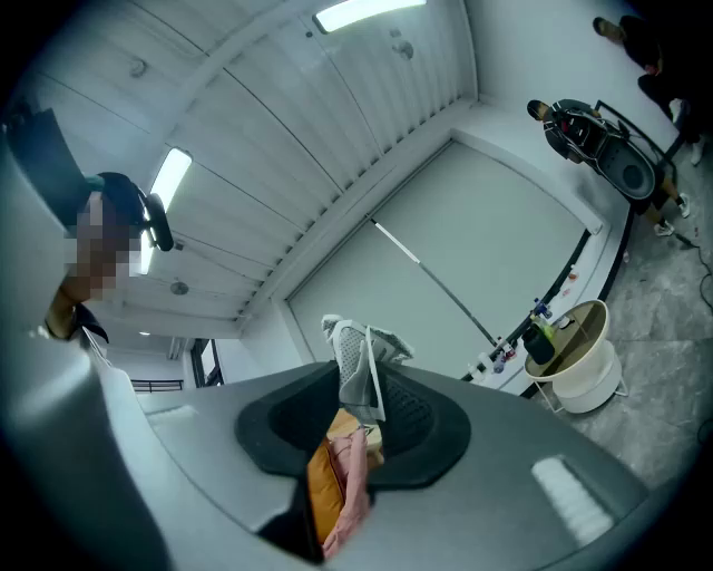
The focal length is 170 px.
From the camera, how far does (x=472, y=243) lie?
151.5 centimetres

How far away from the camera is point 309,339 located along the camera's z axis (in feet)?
7.044

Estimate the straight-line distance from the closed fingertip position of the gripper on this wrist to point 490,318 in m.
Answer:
1.723

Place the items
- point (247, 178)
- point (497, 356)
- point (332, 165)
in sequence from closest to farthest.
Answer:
1. point (497, 356)
2. point (247, 178)
3. point (332, 165)

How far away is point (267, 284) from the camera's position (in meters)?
2.376

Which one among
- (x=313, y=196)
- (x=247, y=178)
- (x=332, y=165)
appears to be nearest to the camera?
(x=247, y=178)

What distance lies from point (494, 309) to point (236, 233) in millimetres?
2838

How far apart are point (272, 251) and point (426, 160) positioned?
8.320 ft

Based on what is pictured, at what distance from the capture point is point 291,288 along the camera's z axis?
243.5cm

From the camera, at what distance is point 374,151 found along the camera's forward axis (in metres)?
1.873

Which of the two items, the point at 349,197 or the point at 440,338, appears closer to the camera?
the point at 440,338

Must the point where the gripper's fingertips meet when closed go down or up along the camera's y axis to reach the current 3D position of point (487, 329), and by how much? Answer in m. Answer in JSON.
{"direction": "down", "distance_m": 0.390}

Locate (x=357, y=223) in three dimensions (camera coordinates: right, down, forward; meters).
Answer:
(-0.003, -0.781, 2.229)

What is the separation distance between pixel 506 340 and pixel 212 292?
3.561 m

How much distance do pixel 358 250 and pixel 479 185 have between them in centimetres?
172.3

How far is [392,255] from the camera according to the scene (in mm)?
1903

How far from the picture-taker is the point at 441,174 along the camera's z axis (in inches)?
73.45

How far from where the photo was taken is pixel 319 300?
2.233 metres

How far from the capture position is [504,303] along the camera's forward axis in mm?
1251

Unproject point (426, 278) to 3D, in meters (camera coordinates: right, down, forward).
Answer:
(0.711, -0.026, 1.665)

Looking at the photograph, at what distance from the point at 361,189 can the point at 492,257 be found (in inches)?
67.79

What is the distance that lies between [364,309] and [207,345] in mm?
4701

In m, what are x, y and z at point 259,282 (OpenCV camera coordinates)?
(-1.531, 0.030, 2.406)

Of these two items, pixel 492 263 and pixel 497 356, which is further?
pixel 492 263

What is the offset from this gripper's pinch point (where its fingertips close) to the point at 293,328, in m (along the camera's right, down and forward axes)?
(-0.875, 0.607, 2.095)

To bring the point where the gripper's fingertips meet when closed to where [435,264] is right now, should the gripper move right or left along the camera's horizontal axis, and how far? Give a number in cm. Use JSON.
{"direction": "right", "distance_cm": 81.6}

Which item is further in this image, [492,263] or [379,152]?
[379,152]
